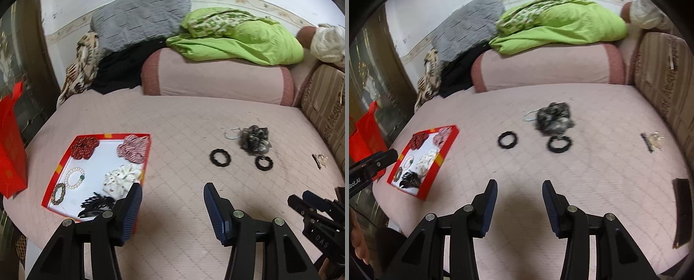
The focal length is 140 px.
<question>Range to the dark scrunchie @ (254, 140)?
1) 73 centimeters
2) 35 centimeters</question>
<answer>2</answer>
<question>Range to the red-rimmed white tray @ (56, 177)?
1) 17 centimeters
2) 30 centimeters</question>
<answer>2</answer>
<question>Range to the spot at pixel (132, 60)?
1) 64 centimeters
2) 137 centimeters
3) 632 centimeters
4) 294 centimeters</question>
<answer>1</answer>
